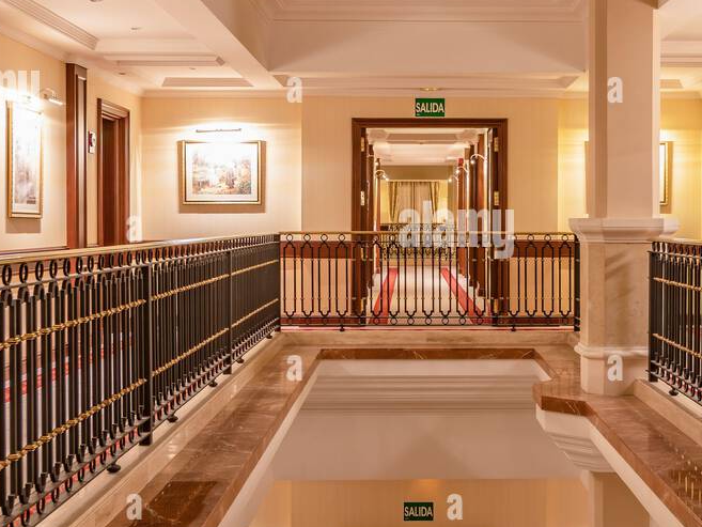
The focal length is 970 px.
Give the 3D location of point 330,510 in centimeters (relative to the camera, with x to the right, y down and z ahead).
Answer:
(-24, 307, 1206)

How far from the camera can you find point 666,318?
6.80 meters

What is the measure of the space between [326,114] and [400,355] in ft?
14.0

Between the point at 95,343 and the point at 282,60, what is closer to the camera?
the point at 95,343

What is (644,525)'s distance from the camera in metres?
6.81

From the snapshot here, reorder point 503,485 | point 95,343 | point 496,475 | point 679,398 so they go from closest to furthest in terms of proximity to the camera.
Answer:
point 95,343
point 679,398
point 496,475
point 503,485

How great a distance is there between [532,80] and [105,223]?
18.7 feet

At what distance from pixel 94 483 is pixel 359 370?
17.4ft

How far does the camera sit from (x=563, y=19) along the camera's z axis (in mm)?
10225

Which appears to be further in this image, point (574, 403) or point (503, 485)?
point (503, 485)

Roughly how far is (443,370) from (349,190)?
12.1ft

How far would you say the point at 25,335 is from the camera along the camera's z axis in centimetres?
389

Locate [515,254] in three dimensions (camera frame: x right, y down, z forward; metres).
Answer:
(2.14, -0.11, 12.38)

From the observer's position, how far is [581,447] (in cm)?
701

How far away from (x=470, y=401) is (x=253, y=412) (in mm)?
3592

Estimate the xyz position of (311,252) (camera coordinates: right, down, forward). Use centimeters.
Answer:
(-43, -12, 1098)

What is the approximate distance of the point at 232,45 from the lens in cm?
915

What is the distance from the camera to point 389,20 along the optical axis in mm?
10382

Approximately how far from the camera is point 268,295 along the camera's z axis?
32.9ft

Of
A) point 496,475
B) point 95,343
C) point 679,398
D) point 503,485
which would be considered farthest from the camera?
point 503,485

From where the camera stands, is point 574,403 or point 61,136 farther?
point 61,136

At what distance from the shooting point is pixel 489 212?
1258 centimetres

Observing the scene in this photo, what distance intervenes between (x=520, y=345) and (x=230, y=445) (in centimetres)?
441
